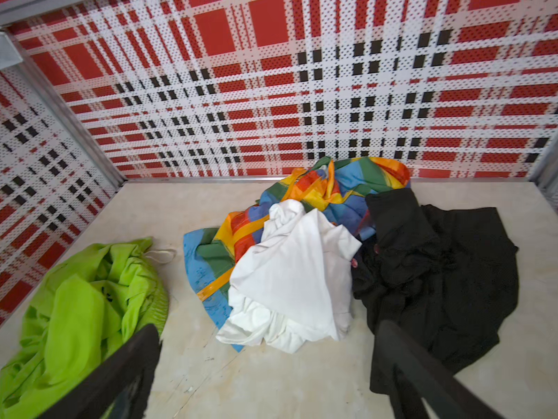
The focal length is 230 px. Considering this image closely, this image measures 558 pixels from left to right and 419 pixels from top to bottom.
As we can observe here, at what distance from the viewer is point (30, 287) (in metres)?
0.614

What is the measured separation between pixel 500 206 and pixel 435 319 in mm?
307

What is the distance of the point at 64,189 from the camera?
2.239 ft

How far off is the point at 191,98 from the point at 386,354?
2.115 feet

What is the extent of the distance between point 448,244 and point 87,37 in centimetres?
85.4

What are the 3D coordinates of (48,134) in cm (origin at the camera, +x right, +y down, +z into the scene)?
(-65.8, -20.1, 63.6)

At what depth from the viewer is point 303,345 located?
385 mm

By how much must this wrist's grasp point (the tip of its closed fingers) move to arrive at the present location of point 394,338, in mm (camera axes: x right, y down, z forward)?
(45, -6, -11)

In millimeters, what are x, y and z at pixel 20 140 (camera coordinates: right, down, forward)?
(-673, -168, 576)

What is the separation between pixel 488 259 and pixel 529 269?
0.204 feet

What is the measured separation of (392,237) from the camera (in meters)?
0.387

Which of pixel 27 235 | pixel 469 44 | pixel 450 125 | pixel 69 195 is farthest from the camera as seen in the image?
pixel 69 195

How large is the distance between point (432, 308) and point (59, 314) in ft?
1.849

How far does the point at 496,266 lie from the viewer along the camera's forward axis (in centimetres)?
39.9

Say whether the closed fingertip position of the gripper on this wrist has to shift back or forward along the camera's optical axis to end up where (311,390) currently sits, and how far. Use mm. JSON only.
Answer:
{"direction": "forward", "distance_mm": 251}

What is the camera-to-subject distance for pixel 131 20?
0.471 metres

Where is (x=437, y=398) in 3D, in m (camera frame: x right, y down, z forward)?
(0.042, 0.047, 0.064)

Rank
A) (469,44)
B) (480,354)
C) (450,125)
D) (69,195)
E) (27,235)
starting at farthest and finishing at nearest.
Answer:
(69,195) > (27,235) > (450,125) > (469,44) > (480,354)

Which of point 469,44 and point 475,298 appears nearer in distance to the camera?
point 475,298

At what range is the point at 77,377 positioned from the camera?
0.342 m

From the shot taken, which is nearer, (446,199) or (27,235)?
(446,199)

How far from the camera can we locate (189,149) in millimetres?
710

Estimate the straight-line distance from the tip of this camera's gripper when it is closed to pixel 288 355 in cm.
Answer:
33.1

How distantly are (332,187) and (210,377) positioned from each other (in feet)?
1.342

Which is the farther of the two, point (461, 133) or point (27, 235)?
point (27, 235)

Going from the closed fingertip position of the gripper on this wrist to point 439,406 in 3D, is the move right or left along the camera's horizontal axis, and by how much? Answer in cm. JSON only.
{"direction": "right", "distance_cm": 4.7}

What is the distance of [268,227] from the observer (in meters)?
0.429
